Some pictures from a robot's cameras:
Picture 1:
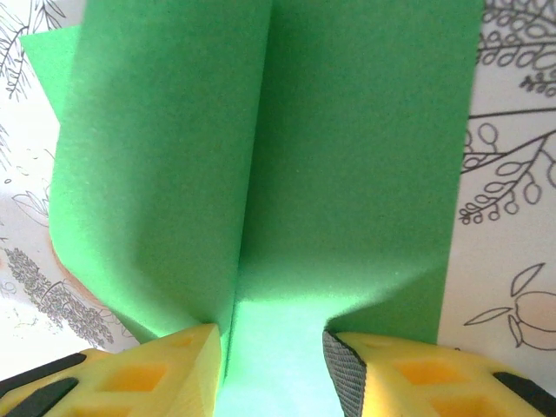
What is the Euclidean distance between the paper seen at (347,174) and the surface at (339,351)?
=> About 44 millimeters
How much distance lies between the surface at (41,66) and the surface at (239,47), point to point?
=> About 70 millimeters
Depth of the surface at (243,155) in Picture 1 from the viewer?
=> About 72 millimeters
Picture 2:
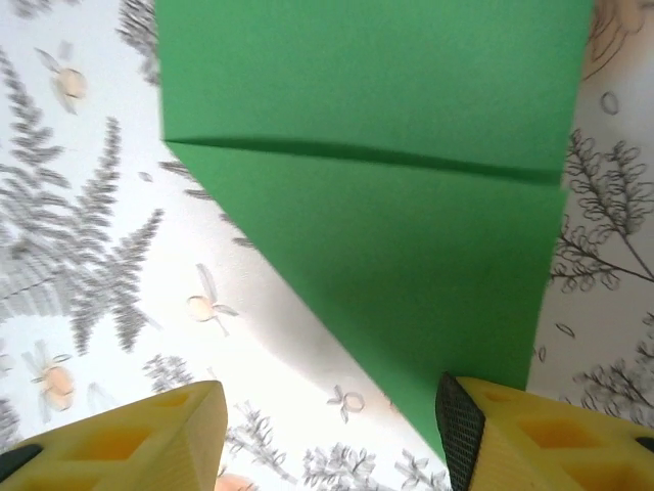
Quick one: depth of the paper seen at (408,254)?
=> About 95 millimeters
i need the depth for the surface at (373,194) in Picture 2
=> About 94 millimeters
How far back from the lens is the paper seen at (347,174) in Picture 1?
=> About 64 millimeters
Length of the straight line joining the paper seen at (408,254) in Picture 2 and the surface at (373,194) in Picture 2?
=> About 17 millimeters
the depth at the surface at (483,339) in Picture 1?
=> About 68 millimeters
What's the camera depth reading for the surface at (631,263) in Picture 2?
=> About 88 millimeters
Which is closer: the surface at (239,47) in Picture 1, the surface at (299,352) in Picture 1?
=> The surface at (239,47) in Picture 1
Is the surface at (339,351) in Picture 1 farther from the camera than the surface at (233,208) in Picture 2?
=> No
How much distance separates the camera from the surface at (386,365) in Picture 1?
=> About 67 millimeters
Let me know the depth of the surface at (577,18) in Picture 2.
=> About 77 millimeters
